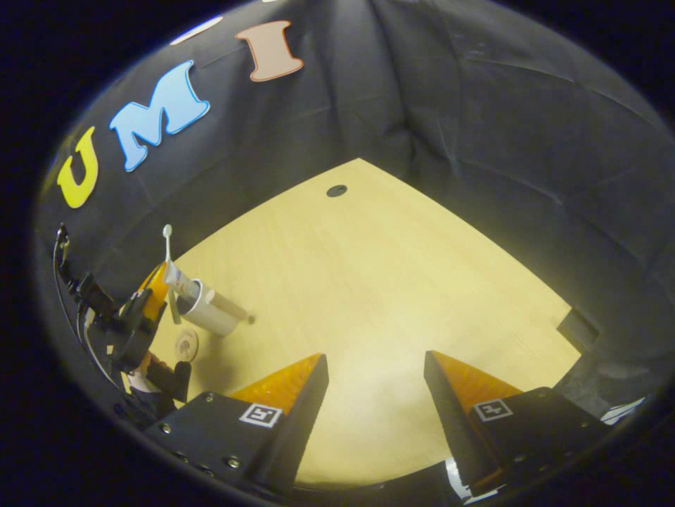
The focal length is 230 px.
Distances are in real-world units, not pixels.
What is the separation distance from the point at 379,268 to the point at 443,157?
483mm

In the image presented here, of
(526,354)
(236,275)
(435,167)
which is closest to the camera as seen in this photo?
(526,354)

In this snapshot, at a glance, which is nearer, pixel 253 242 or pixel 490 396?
pixel 490 396

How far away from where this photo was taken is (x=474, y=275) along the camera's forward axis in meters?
0.278

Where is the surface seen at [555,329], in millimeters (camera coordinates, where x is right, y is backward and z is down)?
(281, -173, 115)

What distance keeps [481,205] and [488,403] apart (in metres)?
0.604

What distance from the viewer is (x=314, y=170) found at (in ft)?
2.315

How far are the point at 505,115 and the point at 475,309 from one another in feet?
1.533

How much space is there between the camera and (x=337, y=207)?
49.2 centimetres

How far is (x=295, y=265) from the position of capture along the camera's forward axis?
1.339 ft

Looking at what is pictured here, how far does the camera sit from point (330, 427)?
7.96 inches

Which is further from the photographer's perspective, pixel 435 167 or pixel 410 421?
pixel 435 167

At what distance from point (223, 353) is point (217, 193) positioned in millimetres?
521

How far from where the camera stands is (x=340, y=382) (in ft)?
0.802

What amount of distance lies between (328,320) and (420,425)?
0.205 meters

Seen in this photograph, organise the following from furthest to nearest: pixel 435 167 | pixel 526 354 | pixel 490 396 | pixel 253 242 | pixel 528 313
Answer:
pixel 435 167, pixel 253 242, pixel 528 313, pixel 526 354, pixel 490 396

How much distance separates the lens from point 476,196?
516mm

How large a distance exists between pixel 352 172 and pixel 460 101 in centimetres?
37.7

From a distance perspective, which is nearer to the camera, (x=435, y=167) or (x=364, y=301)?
(x=364, y=301)

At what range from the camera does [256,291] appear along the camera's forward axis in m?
0.396

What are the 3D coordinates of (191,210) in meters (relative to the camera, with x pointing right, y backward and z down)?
(-0.472, -0.599, -0.155)

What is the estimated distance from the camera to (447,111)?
43.6cm

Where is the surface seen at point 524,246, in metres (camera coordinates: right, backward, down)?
(0.468, -0.428, -0.026)
